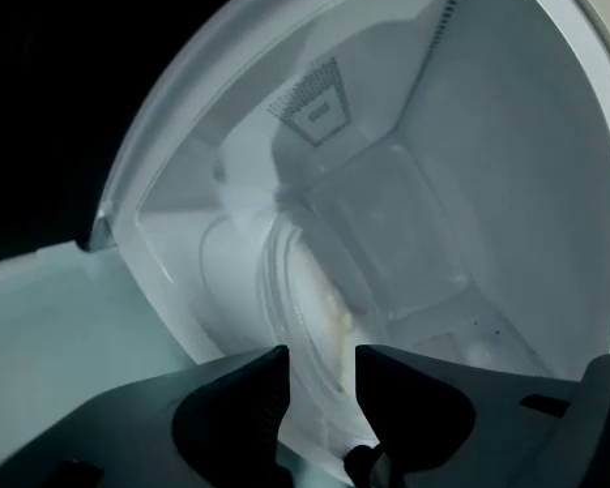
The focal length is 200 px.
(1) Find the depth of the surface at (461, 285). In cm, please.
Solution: 27.2 cm.
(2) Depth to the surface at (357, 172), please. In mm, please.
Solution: 288 mm.
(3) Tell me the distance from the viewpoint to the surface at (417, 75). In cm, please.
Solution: 10.5 cm.
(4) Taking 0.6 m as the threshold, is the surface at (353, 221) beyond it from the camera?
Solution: No.
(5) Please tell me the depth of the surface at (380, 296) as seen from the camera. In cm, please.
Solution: 33.6 cm.
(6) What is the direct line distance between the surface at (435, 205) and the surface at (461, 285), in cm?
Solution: 14.5 cm.
